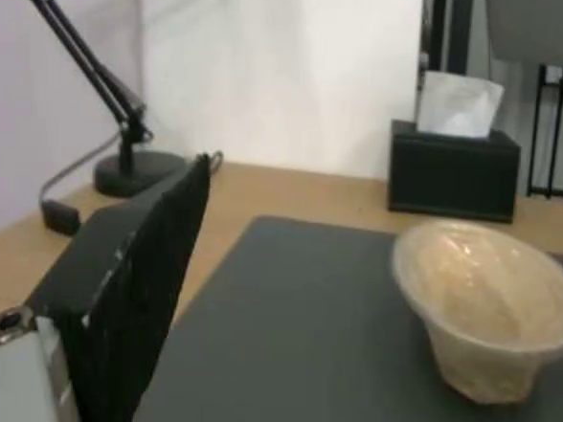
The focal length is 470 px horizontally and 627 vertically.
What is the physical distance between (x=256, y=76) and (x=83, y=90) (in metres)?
0.338

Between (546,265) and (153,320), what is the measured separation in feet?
1.256

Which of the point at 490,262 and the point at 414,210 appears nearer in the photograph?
the point at 490,262

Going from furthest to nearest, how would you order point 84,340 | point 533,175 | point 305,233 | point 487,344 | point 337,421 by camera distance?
point 533,175 → point 305,233 → point 337,421 → point 487,344 → point 84,340

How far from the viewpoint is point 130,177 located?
0.730m

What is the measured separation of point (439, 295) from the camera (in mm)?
427

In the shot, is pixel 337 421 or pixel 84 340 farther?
pixel 337 421

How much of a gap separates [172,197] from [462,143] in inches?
24.46

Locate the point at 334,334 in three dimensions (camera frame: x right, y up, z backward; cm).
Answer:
(5.1, -8.6, -43.3)

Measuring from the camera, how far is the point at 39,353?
7.7cm

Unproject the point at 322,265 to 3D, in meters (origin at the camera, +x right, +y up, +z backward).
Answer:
(0.050, -0.048, -0.549)

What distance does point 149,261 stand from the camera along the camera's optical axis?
0.340 ft

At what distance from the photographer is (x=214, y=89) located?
35.01 inches

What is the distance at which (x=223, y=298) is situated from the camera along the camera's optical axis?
0.489m

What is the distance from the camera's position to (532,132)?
2.403 metres

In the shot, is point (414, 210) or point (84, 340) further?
point (414, 210)

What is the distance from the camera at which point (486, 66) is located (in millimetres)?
2451

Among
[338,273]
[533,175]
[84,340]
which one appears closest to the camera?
[84,340]

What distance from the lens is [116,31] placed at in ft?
2.926

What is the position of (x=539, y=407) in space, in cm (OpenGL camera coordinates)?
(20.4, -11.8, -34.5)

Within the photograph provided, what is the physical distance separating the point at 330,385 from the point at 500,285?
0.589 ft

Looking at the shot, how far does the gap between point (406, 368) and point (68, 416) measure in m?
0.349

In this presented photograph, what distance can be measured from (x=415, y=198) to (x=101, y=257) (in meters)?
0.633
